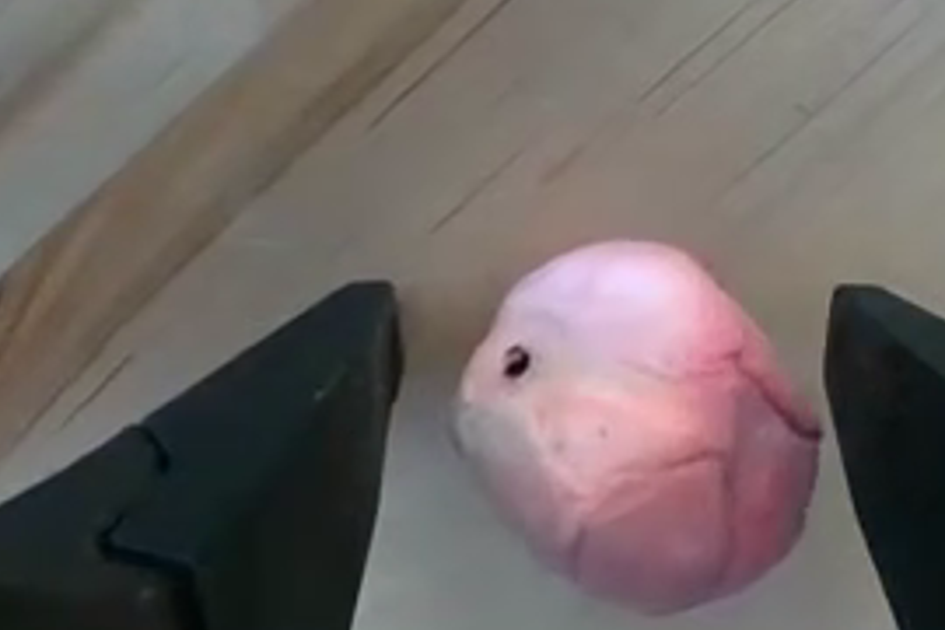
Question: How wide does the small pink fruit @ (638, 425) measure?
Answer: ~3.1 cm

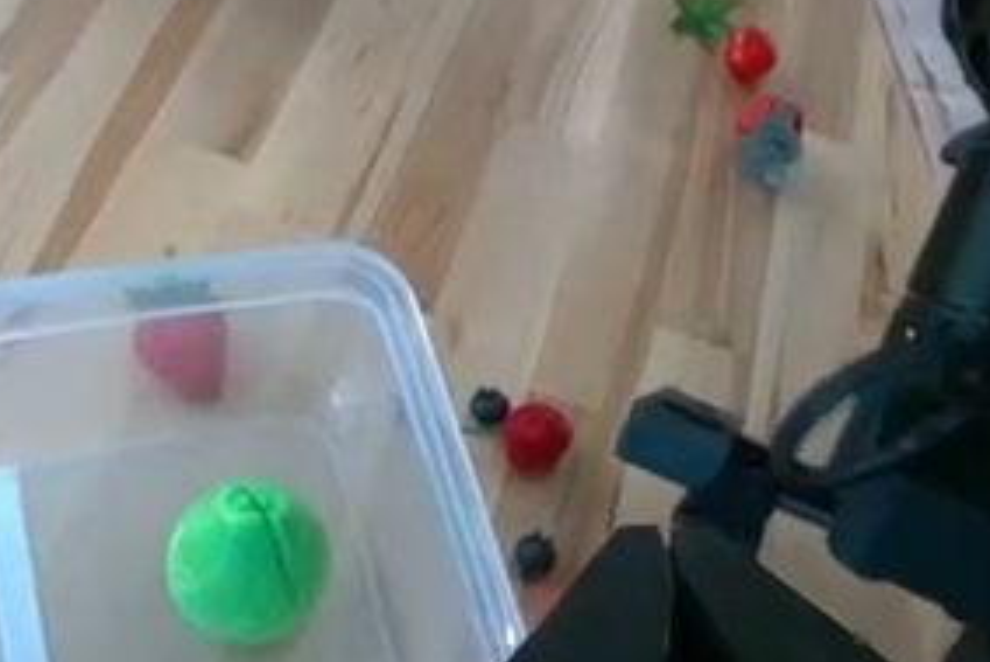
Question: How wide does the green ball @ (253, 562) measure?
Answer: ~5.0 cm

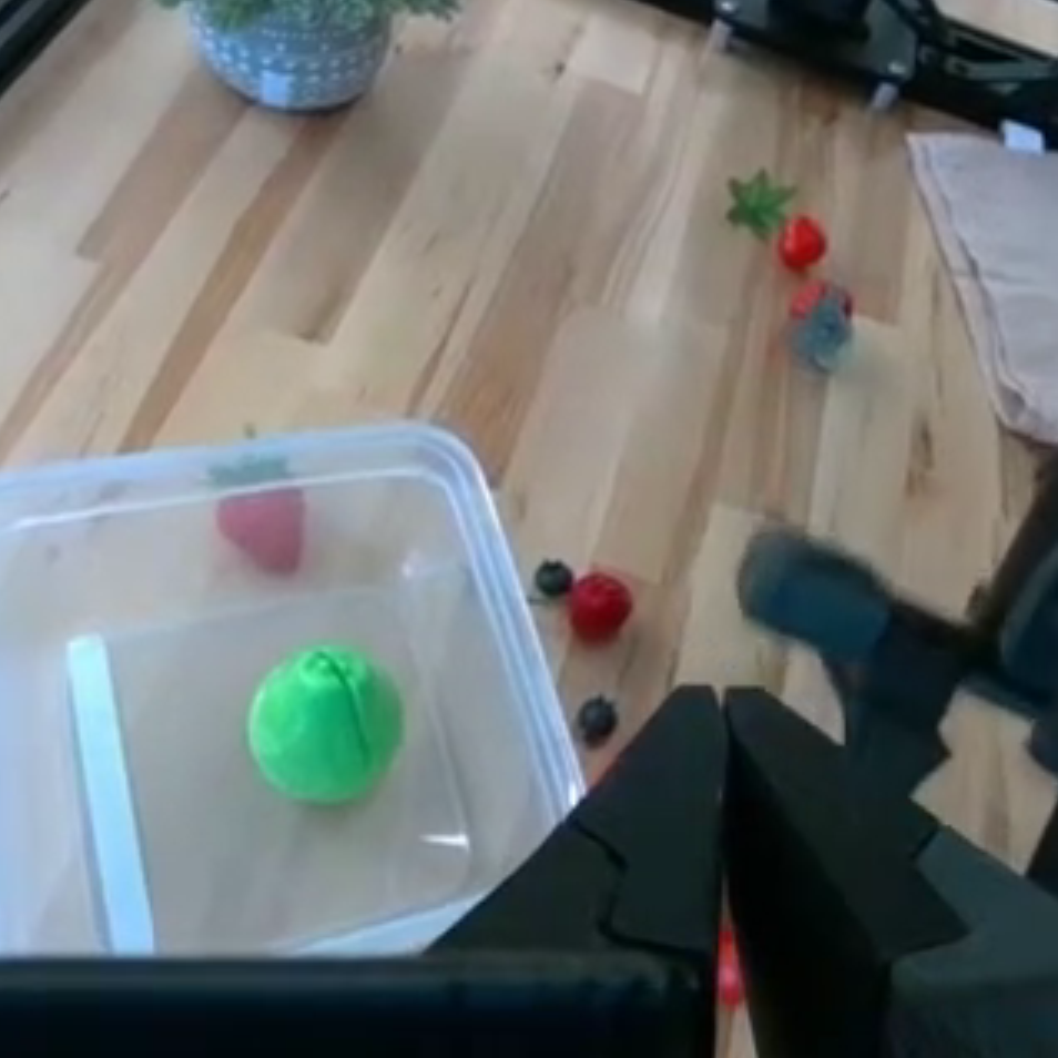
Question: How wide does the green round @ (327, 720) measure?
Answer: ~5.0 cm

